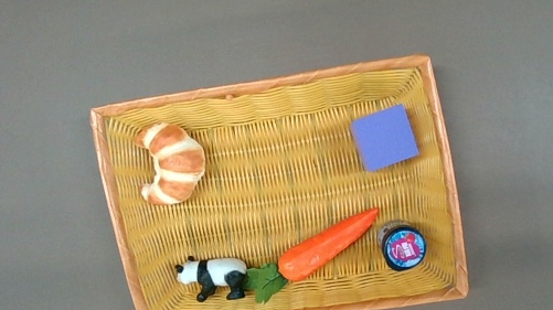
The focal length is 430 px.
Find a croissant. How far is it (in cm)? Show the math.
Pixel: (178, 155)
Opposite edges: (167, 123), (176, 203)
Span in the image = sqrt((176 - 167)^2 + (203 - 123)^2) = 81 px
Actual span: about 9.6 cm
Distance = focal length * actual span / span in the image = 430 * 9.6 / 81 = 51.0 cm
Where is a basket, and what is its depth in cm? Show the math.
Pixel: (286, 175)
Opposite edges: (113, 229), (452, 173)
Span in the image = sqrt((452 - 113)^2 + (229 - 173)^2) = 344 px
Actual span: about 39.6 cm
Distance = focal length * actual span / span in the image = 430 * 39.6 / 344 = 49.5 cm
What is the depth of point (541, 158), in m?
0.55
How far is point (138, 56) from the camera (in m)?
0.54
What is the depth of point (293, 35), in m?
0.54
